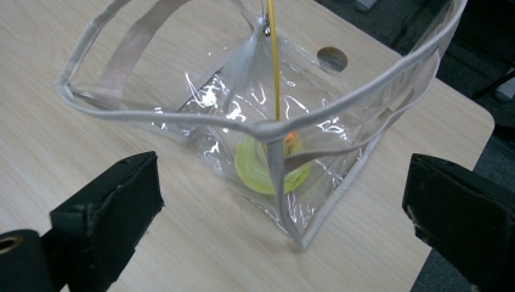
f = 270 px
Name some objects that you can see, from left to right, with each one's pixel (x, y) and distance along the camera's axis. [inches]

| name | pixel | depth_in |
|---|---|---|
| clear plastic bag | [197, 74] | 15.2 |
| yellow green tape roll | [250, 164] | 13.0 |

